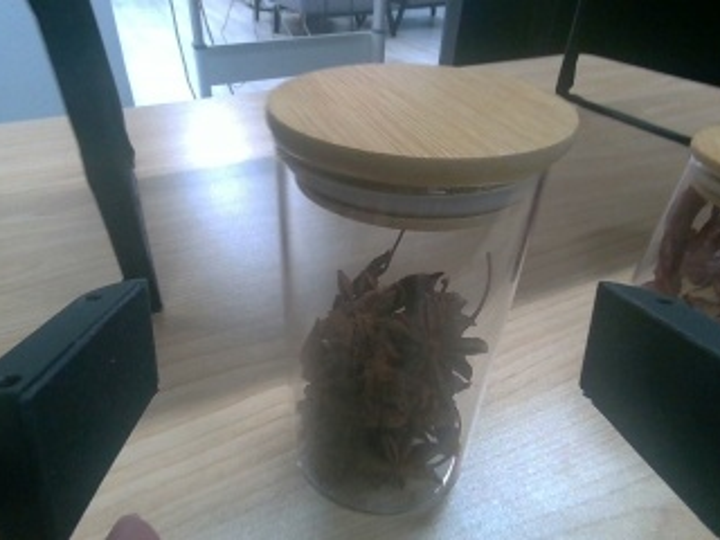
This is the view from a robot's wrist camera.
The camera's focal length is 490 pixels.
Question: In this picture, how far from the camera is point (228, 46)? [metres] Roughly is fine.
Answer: 1.88

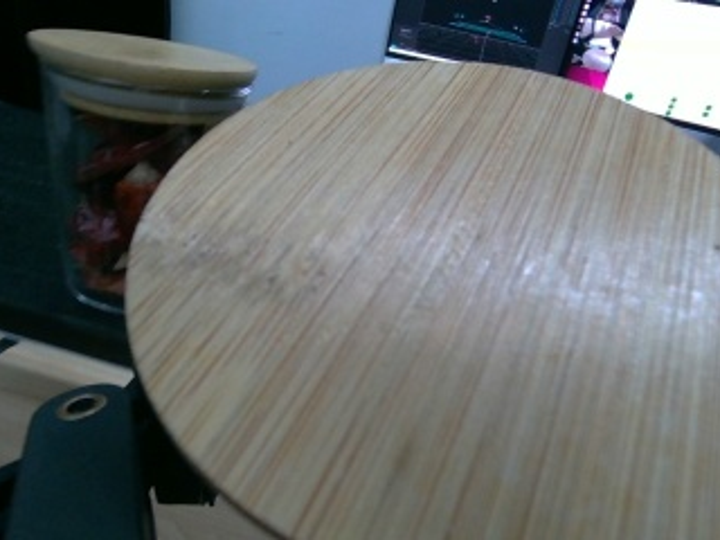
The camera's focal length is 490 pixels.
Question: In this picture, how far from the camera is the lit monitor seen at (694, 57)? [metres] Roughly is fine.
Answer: 1.62

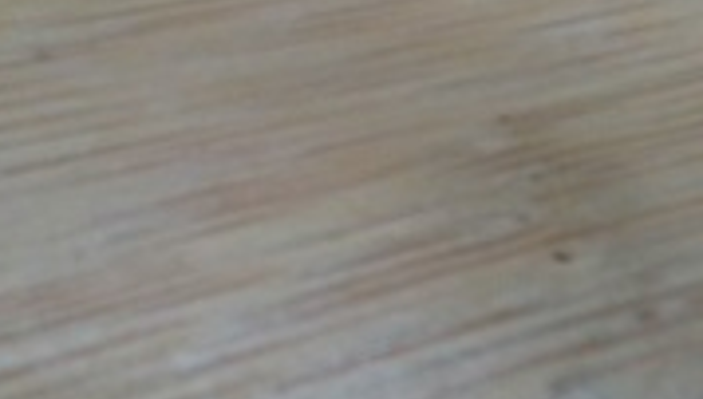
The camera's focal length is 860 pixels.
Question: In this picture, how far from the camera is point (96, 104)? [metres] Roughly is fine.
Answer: 0.06

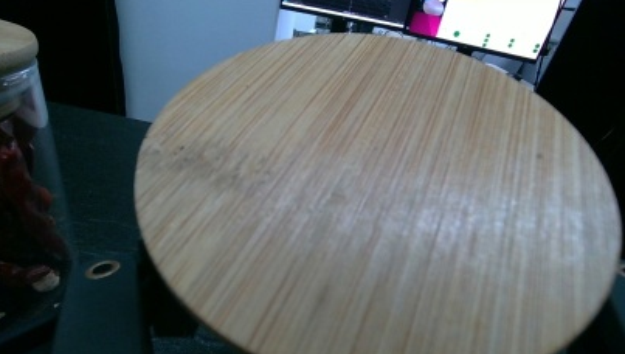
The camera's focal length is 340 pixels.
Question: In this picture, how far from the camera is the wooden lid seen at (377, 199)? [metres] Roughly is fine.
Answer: 0.07

